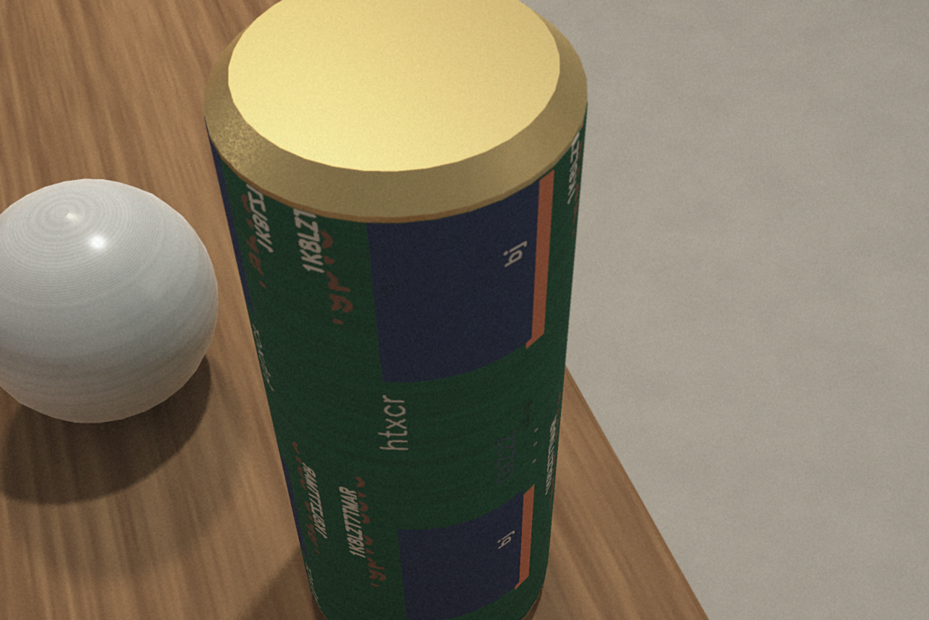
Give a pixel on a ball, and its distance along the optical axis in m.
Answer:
(101, 300), 0.246 m

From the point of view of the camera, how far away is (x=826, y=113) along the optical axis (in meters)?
1.306

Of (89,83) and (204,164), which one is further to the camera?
(89,83)

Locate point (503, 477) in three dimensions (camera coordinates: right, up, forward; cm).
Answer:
(0.7, -2.8, 19.5)

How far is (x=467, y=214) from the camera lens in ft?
0.478

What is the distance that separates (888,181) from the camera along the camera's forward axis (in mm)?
1229

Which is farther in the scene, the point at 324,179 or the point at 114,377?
the point at 114,377

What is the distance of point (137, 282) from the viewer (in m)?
0.250

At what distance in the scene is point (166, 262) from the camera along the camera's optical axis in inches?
10.06

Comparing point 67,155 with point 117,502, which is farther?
point 67,155

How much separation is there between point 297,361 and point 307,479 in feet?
0.114

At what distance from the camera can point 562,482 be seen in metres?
0.271

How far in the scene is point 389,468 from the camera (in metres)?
0.185

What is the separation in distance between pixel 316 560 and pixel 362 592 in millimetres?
12

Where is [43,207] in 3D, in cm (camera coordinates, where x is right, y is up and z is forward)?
(-9.2, 2.2, 25.3)

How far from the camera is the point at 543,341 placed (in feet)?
0.582

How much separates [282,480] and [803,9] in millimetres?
1323

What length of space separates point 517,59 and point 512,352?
43mm
